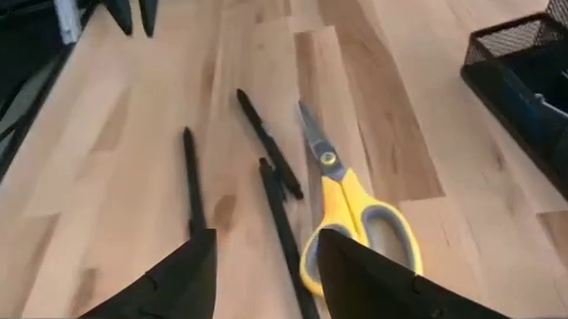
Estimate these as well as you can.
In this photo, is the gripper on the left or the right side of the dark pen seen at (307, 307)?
Left.

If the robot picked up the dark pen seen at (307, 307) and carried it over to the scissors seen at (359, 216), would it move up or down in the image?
Up.

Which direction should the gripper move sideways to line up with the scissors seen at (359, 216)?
Right.

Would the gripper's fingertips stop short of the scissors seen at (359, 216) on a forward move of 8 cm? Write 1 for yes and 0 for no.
1

